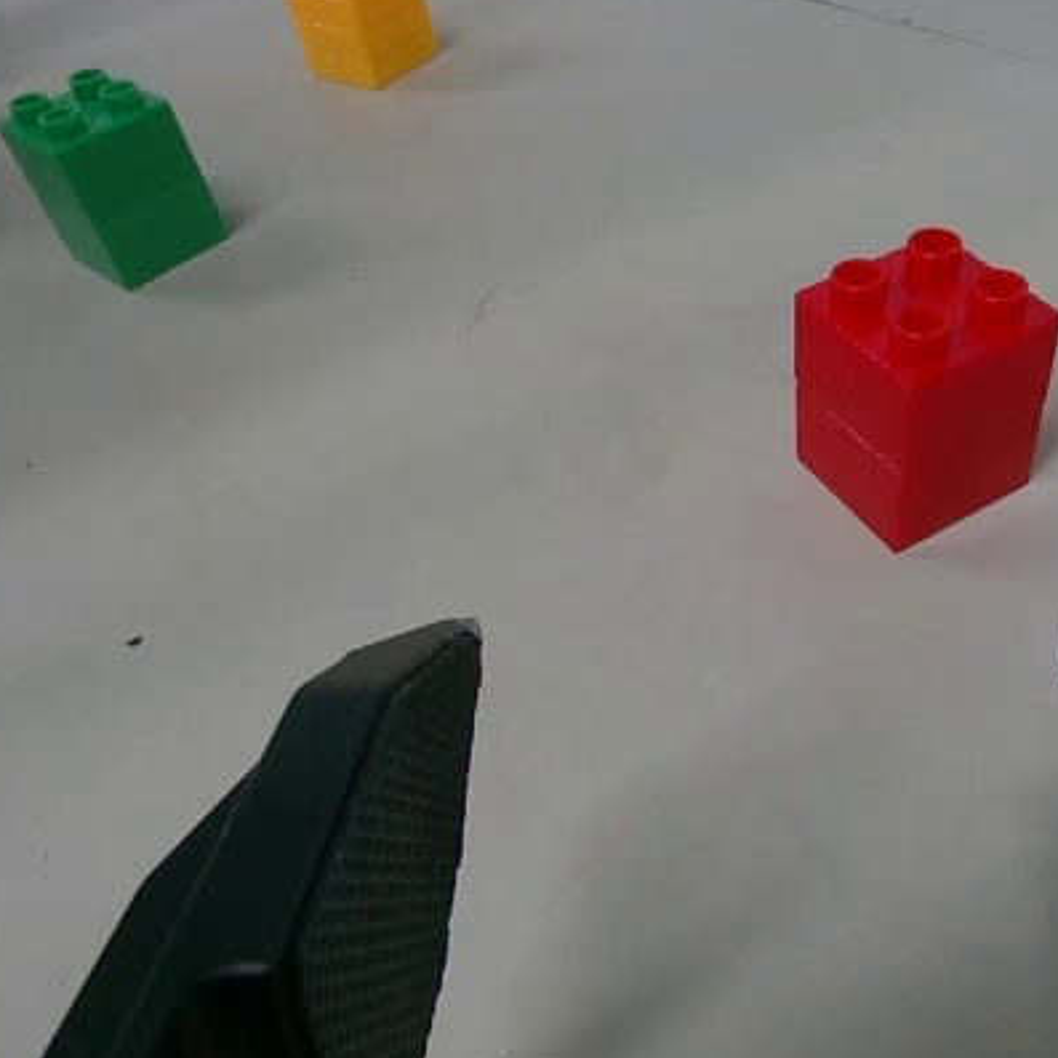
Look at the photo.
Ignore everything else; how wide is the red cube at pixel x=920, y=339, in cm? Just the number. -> 5.0
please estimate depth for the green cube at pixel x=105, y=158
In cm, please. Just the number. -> 24.7
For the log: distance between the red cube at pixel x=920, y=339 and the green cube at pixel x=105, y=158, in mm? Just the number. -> 200
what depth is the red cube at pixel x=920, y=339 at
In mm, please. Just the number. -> 160
